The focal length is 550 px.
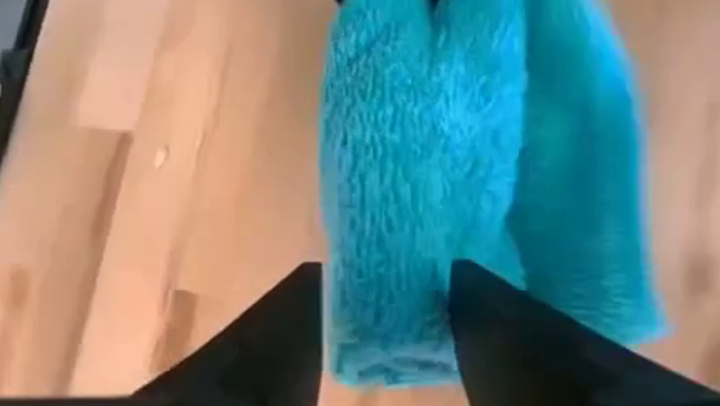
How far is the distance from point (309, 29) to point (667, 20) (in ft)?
0.364

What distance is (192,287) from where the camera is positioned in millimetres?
195

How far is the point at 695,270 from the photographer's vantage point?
0.128 m

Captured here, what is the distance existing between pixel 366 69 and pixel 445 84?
0.017 meters

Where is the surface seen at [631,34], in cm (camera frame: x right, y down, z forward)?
(7.1, -4.4, 14.4)

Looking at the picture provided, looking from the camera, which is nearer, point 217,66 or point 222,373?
point 222,373

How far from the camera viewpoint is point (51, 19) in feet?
0.899

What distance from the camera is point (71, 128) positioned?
248 millimetres

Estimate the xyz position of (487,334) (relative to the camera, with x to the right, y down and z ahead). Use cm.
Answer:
(1.9, 2.0, 8.4)

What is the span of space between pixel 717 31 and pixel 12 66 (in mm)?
300

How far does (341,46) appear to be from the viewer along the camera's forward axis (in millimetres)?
118

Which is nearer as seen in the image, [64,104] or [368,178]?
[368,178]

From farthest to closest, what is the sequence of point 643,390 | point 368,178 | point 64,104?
point 64,104 → point 368,178 → point 643,390

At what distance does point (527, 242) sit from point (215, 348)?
3.20 inches

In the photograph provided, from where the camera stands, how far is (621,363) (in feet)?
0.217

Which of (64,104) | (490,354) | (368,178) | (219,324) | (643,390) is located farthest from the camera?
(64,104)

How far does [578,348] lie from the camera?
7.0 cm

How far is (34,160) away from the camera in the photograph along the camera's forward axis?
0.257m

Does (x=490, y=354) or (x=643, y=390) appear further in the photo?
(x=490, y=354)

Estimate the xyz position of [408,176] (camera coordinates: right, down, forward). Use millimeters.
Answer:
(10, -5, 111)

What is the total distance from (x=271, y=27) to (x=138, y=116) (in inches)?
2.85

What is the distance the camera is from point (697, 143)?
132 mm

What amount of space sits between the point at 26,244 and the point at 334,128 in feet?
0.669
